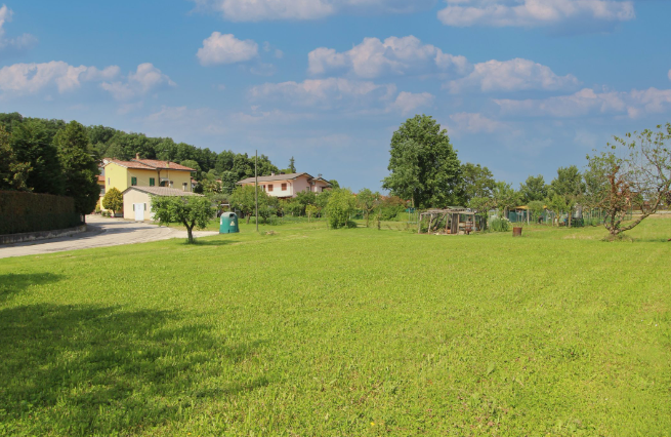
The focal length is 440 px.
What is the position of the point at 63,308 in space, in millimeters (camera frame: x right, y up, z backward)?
(-4896, -1611, -7717)

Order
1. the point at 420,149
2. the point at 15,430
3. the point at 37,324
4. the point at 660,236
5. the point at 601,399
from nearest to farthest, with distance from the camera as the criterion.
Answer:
1. the point at 15,430
2. the point at 601,399
3. the point at 37,324
4. the point at 660,236
5. the point at 420,149

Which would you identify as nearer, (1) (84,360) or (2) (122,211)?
(1) (84,360)

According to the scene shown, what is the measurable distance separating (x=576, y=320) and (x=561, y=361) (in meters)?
2.06

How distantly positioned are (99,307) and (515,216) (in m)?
53.1

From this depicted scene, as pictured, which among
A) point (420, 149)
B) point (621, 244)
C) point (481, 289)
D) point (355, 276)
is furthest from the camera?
point (420, 149)

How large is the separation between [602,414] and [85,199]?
140 feet

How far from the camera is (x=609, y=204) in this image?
22.5 meters

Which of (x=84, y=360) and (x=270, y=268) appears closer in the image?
(x=84, y=360)

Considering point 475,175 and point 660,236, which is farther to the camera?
point 475,175

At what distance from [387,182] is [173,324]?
49871mm

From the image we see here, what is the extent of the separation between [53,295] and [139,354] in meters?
4.89

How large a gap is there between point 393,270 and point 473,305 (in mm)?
4486

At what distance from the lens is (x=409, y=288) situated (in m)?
9.71

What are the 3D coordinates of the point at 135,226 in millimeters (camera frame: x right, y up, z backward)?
(-20331, -791, -44008)

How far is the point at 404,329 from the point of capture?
21.6ft

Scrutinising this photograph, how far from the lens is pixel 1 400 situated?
4.06m

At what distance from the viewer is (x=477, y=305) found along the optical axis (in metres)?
8.18

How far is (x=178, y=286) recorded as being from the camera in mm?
9967

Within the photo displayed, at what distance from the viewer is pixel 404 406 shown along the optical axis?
421cm

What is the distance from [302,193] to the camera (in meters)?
61.0

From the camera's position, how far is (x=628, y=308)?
8.00 metres

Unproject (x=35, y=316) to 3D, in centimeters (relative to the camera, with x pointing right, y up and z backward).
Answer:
(-497, -162, -710)
